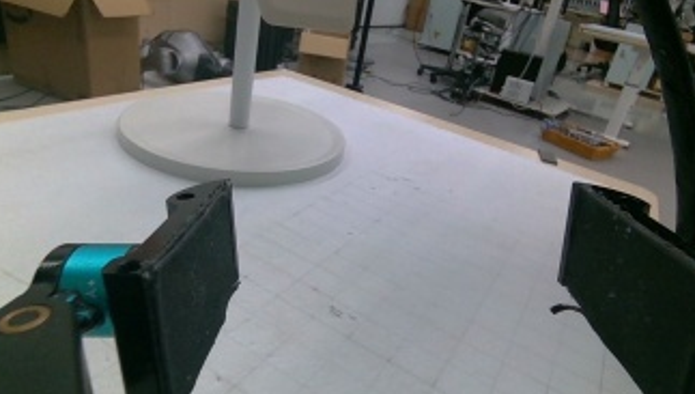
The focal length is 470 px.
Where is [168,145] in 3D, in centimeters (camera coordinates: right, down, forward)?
(-14.6, -4.3, 38.4)

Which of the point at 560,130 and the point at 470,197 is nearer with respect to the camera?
the point at 470,197

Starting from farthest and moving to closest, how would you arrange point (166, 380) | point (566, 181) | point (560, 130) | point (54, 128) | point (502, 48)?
point (502, 48) → point (560, 130) → point (566, 181) → point (54, 128) → point (166, 380)

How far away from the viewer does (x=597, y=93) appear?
428.0 cm

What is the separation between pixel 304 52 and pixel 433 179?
2.347 metres

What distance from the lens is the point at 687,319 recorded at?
67mm

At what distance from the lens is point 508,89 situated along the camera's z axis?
3.340 metres

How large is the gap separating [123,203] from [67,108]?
196 millimetres

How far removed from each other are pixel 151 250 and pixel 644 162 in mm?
3357

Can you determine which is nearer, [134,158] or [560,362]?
[560,362]

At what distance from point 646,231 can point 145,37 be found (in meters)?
3.025

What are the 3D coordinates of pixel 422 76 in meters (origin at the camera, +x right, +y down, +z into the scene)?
(0.611, -0.978, 3.760)

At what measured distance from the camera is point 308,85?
67.3 cm

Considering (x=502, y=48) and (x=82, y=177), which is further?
(x=502, y=48)

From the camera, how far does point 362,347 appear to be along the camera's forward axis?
0.238 meters

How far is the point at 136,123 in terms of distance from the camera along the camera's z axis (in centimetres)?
41.1

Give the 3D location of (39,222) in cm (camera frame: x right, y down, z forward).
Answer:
(-18.7, 1.6, 28.4)

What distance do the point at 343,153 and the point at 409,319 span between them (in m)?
0.214

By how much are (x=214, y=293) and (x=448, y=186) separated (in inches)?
14.54

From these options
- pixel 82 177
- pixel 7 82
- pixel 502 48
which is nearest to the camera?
pixel 82 177

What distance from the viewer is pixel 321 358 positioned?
22.8cm

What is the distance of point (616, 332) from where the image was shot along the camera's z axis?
3.32 inches

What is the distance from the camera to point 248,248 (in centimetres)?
29.7
